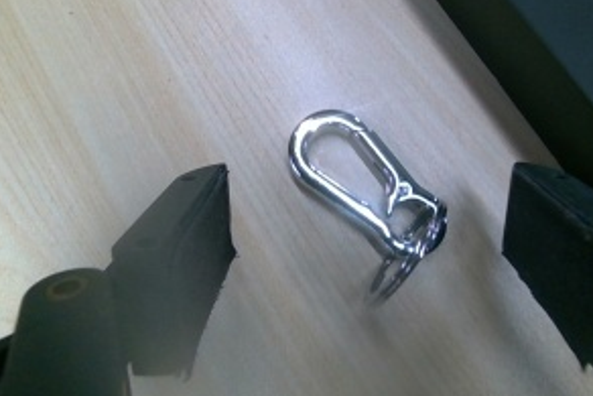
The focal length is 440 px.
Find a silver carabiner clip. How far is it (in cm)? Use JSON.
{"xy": [405, 244], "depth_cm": 11.9}
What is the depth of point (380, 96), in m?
0.128
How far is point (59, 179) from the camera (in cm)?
12.5
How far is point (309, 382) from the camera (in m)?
0.112
